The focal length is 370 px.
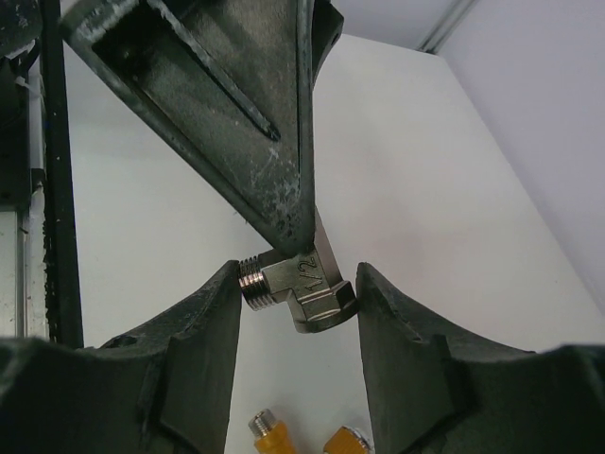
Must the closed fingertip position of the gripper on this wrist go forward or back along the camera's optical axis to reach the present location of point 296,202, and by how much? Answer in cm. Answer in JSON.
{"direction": "back", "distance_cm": 3.8}

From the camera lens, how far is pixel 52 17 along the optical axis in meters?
0.41

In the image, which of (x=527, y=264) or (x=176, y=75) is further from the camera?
(x=527, y=264)

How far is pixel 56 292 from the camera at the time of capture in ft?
0.94

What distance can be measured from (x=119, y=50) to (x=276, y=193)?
0.06 m

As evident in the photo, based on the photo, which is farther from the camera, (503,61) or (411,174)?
(503,61)

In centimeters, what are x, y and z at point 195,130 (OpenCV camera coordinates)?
(-3.1, -2.7, 10.5)

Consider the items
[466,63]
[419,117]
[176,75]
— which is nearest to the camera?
[176,75]

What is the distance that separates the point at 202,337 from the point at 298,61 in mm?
78

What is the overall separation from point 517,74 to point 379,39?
0.28m

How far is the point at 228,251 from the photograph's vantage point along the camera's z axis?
1.191 feet

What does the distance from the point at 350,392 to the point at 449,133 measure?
48.9 centimetres

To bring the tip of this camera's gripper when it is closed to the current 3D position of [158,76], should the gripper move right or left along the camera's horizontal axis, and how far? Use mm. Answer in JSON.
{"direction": "left", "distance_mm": 40}

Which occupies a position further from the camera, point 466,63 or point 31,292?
point 466,63

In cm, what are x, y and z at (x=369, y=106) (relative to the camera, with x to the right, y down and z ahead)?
(10.1, -19.1, 58.5)

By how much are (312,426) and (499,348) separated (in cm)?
29.0

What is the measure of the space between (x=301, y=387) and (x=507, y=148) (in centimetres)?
61.1

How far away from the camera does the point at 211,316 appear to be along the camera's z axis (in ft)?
0.30

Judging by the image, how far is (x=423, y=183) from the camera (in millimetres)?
547

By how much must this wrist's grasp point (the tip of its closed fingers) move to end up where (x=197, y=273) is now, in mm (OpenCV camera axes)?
(-98, 26, 190)

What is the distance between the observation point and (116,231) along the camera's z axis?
32.7 cm

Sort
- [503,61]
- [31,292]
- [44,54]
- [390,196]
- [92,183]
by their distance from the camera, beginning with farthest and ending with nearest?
[503,61]
[390,196]
[44,54]
[92,183]
[31,292]

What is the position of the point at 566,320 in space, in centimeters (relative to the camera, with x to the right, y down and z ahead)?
(38.1, 13.6, 53.3)

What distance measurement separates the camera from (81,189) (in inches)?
13.09

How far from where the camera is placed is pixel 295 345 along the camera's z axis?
0.34 meters

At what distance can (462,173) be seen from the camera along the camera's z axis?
605mm

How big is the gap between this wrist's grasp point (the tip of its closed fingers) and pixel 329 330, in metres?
0.23
